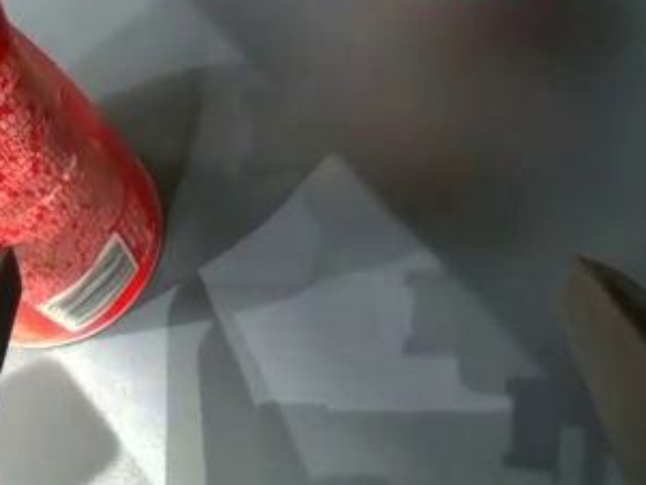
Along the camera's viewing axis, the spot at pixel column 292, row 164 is 22.9 centimeters out.
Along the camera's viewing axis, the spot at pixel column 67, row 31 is 23.8 centimeters out.
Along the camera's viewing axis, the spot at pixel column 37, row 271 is 16.3 centimeters out.
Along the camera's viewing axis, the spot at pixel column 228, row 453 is 19.8 centimeters out.
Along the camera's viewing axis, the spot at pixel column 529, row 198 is 23.0 centimeters out.
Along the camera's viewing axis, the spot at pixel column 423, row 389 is 20.8 centimeters out.
